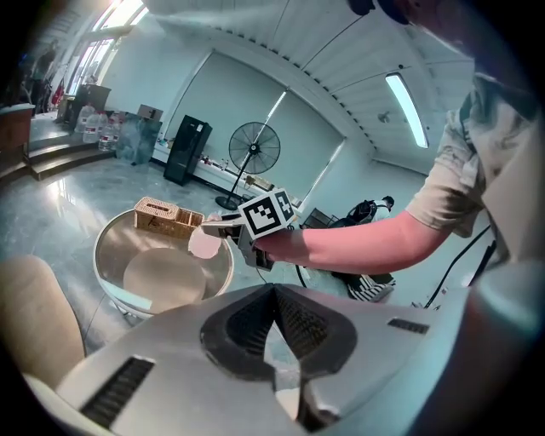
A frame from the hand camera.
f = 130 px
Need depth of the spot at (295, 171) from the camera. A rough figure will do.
The spot at (295, 171) sits about 298 centimetres away.
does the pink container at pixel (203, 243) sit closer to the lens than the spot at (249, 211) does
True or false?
false
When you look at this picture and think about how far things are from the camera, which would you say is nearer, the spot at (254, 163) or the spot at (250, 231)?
The spot at (250, 231) is closest.
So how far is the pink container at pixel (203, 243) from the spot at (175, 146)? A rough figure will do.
About 229 centimetres, straight-line.
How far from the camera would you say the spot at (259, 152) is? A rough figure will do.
It's roughly 198 centimetres from the lens.
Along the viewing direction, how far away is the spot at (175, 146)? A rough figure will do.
Close to 161 centimetres.
